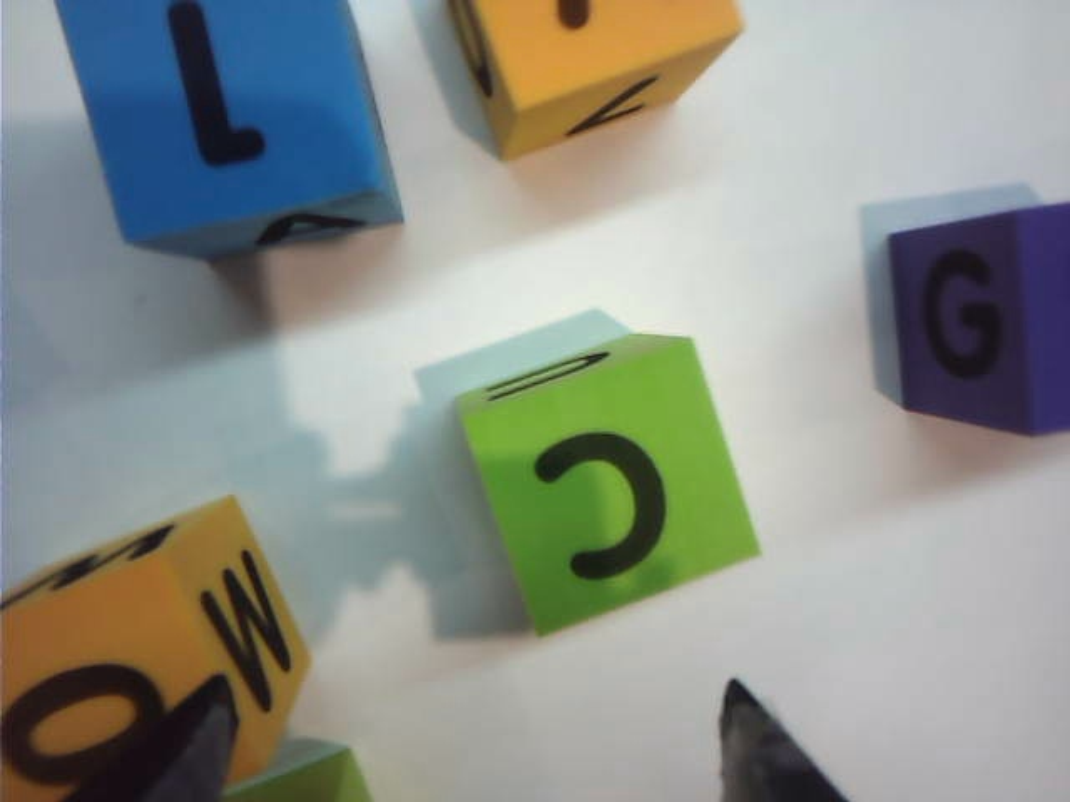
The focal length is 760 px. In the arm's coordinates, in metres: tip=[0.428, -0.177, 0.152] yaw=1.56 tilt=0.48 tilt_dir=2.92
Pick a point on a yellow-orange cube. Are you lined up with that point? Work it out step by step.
Yellow-orange cube: at (121, 627)
Spot straight below the gripper: (471, 525)
Offset right in the image: about -0.067 m
Offset up in the image: about -0.010 m
Image right, in the arm's axes = (cos(yaw), sin(yaw)) = (cos(1.56), sin(1.56)) = (0.011, 1.000)
Image up, in the arm's axes = (-sin(yaw), cos(yaw)) = (-1.000, 0.011)
Move = offset right * image right + offset up * image up = -0.067 * (0.011, 1.000) + (-0.010) * (-1.000, 0.011) = (0.009, -0.067) m
Target = tip + move = (0.428, -0.177) + (0.009, -0.067) = (0.437, -0.244) m
Distance to move = sqrt(0.009^2 + (-0.067)^2) = 0.068 m
Lined up (within 0.02 m)? 0.068 >= 0.02, so no
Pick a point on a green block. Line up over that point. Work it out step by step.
Green block: at (599, 450)
Spot straight below the gripper: (471, 525)
Offset right in the image: about 0.026 m
Offset up in the image: about 0.026 m
Image right, in the arm's axes = (cos(yaw), sin(yaw)) = (cos(1.56), sin(1.56)) = (0.011, 1.000)
Image up, in the arm's axes = (-sin(yaw), cos(yaw)) = (-1.000, 0.011)
Move = offset right * image right + offset up * image up = 0.026 * (0.011, 1.000) + 0.026 * (-1.000, 0.011) = (-0.026, 0.026) m
Target = tip + move = (0.428, -0.177) + (-0.026, 0.026) = (0.402, -0.151) m
Distance to move = sqrt((-0.026)^2 + 0.026^2) = 0.037 m
Lined up already (within 0.02 m)? 0.037 >= 0.02, so no
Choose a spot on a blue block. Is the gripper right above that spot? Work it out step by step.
Blue block: at (231, 107)
Spot straight below the gripper: (471, 525)
Offset right in the image: about -0.046 m
Offset up in the image: about 0.091 m
Image right, in the arm's axes = (cos(yaw), sin(yaw)) = (cos(1.56), sin(1.56)) = (0.011, 1.000)
Image up, in the arm's axes = (-sin(yaw), cos(yaw)) = (-1.000, 0.011)
Move = offset right * image right + offset up * image up = -0.046 * (0.011, 1.000) + 0.091 * (-1.000, 0.011) = (-0.092, -0.045) m
Target = tip + move = (0.428, -0.177) + (-0.092, -0.045) = (0.336, -0.222) m
Distance to move = sqrt((-0.092)^2 + (-0.045)^2) = 0.102 m
Lined up (within 0.02 m)? 0.102 >= 0.02, so no
